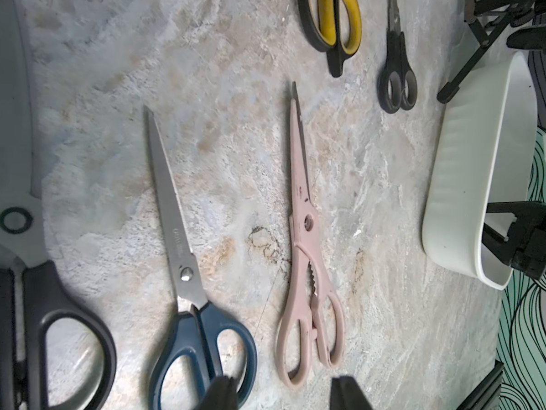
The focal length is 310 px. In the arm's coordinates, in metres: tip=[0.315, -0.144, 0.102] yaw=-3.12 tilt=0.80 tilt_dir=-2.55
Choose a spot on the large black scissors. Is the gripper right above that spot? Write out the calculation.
Large black scissors: pixel (14, 249)
Going straight down, the gripper lands at: (168, 306)
Gap right in the image ≈ -0.061 m
Gap up in the image ≈ 0.037 m
Image right, in the arm's axes = (cos(yaw), sin(yaw)) = (cos(-3.12), sin(-3.12)) = (-1.000, -0.022)
Image up, in the arm's axes = (-sin(yaw), cos(yaw)) = (0.022, -1.000)
Move = gap right × image right + gap up × image up = -0.061 × (-1.000, -0.022) + 0.037 × (0.022, -1.000) = (0.062, -0.036) m
Target = tip + move = (0.315, -0.144) + (0.062, -0.036) = (0.377, -0.180) m
Length of the move = √(0.062² + (-0.036)²) = 0.072 m
Lined up (within 0.02 m)? 0.072 ≥ 0.02, so no
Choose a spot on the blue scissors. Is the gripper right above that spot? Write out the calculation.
Blue scissors: pixel (200, 322)
Going straight down, the gripper lands at: (168, 306)
Gap right in the image ≈ 0.016 m
Gap up in the image ≈ -0.010 m
Image right, in the arm's axes = (cos(yaw), sin(yaw)) = (cos(-3.12), sin(-3.12)) = (-1.000, -0.022)
Image up, in the arm's axes = (-sin(yaw), cos(yaw)) = (0.022, -1.000)
Move = gap right × image right + gap up × image up = 0.016 × (-1.000, -0.022) + (-0.010) × (0.022, -1.000) = (-0.016, 0.010) m
Target = tip + move = (0.315, -0.144) + (-0.016, 0.010) = (0.299, -0.134) m
Length of the move = √((-0.016)² + 0.010²) = 0.019 m
Lined up (within 0.02 m)? 0.019 < 0.02, so yes
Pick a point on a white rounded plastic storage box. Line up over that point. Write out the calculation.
White rounded plastic storage box: pixel (488, 124)
Going straight down, the gripper lands at: (168, 306)
Gap right in the image ≈ 0.311 m
Gap up in the image ≈ 0.123 m
Image right, in the arm's axes = (cos(yaw), sin(yaw)) = (cos(-3.12), sin(-3.12)) = (-1.000, -0.022)
Image up, in the arm's axes = (-sin(yaw), cos(yaw)) = (0.022, -1.000)
Move = gap right × image right + gap up × image up = 0.311 × (-1.000, -0.022) + 0.123 × (0.022, -1.000) = (-0.308, -0.130) m
Target = tip + move = (0.315, -0.144) + (-0.308, -0.130) = (0.007, -0.274) m
Length of the move = √((-0.308)² + (-0.130)²) = 0.334 m
Lined up already (within 0.02 m)? 0.334 ≥ 0.02, so no
